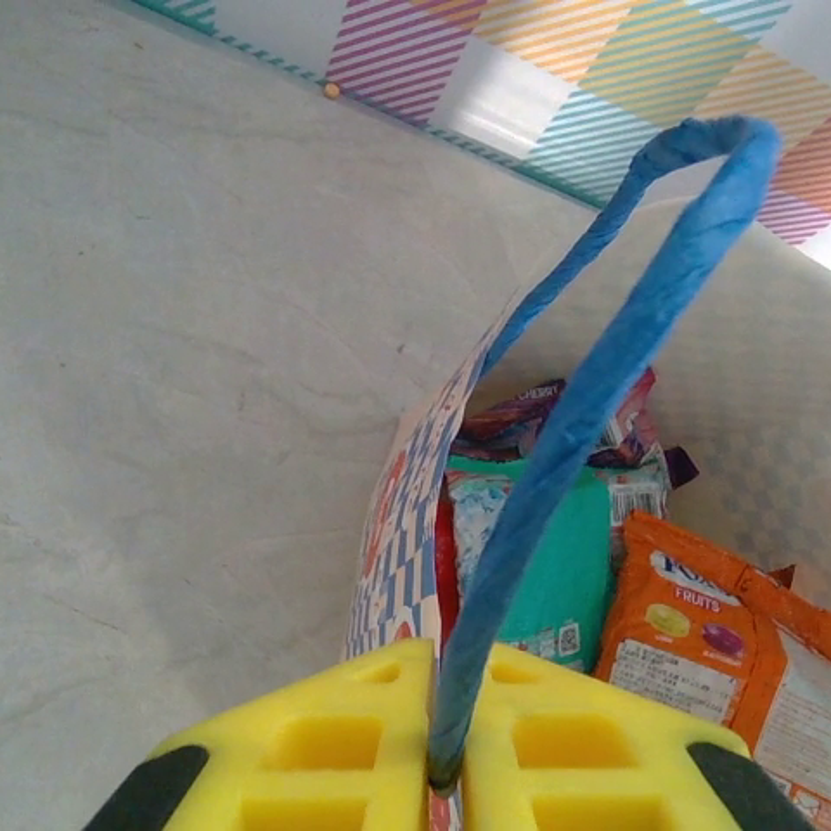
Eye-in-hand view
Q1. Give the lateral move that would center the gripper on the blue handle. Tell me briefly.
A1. Approximately 1.9 centimetres right.

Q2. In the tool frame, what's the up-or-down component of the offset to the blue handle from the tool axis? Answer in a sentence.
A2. Jog 6.4 centimetres up.

